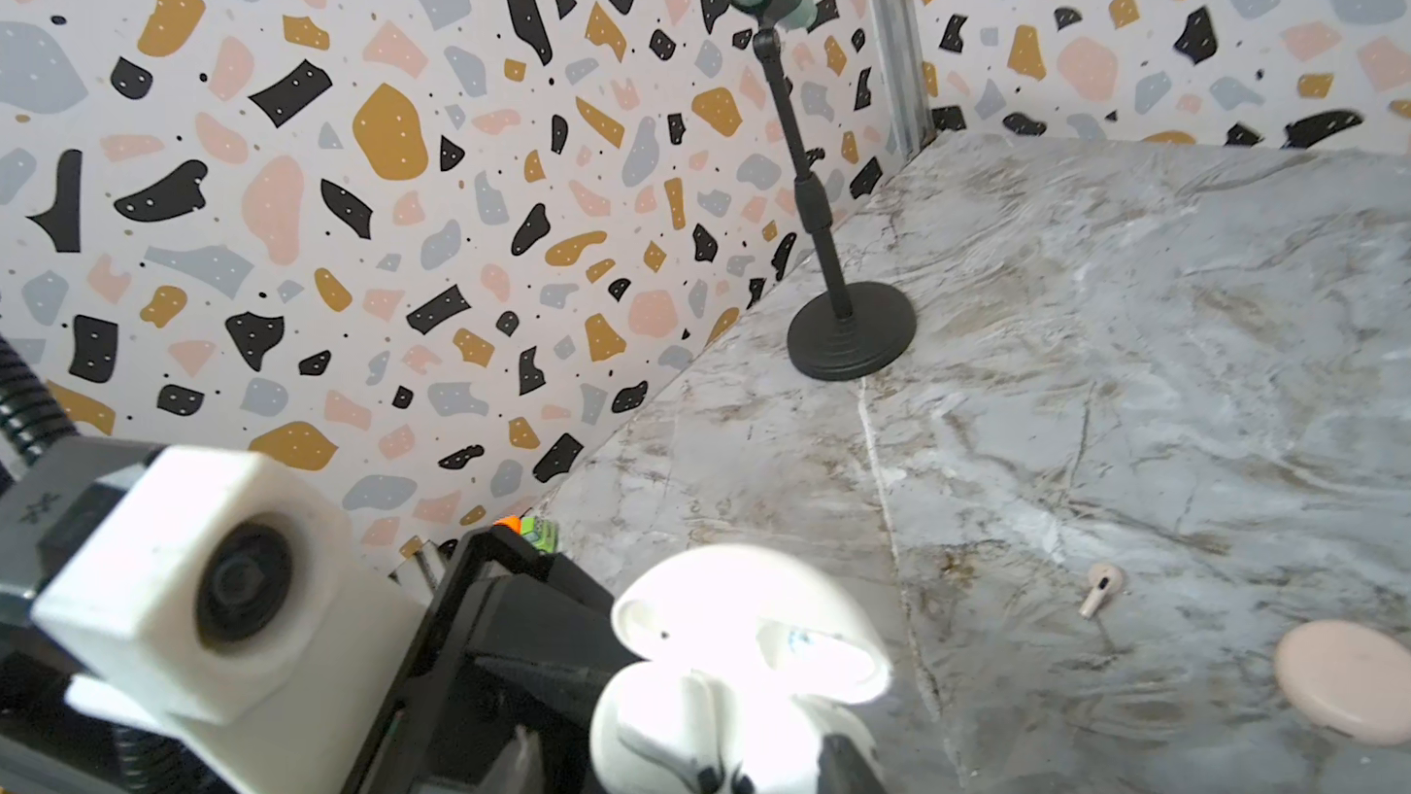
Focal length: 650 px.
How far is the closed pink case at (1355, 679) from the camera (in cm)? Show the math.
True size ≈ 4.7 cm
Opposite edges: (1336, 730), (1375, 630)
Apparent size = √((1375 − 1336)² + (730 − 630)²) = 107 px
Distance from the camera = focal length × true size ÷ apparent size = 650 × 4.7 ÷ 107 = 28.6 cm
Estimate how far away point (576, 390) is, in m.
0.687
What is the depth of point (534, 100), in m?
0.582
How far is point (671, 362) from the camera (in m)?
0.743
